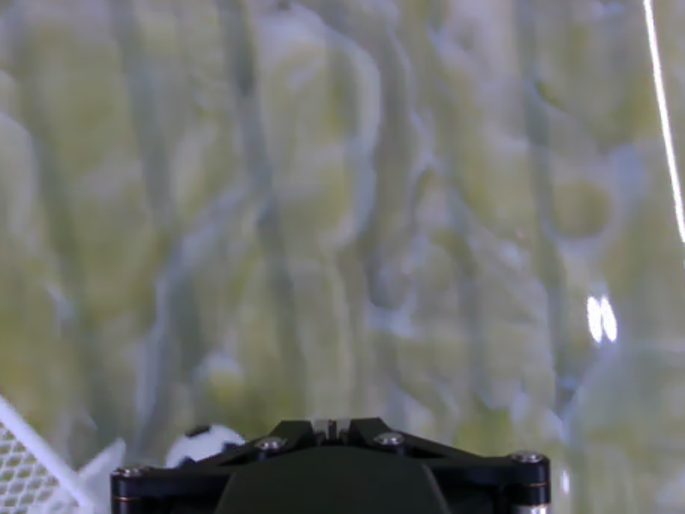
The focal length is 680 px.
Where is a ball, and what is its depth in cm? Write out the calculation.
Location: (206, 441)
Endpoints: (167, 455), (232, 431)
Size in the image = √((232 − 167)² + (455 − 431)²) = 69 px
Real size ≈ 3.0 cm
Distance from the camera = focal length × real size / size in the image = 680 × 3.0 / 69 = 29.6 cm
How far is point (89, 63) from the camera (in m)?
0.261
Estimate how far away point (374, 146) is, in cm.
28.1
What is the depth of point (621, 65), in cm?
28.7
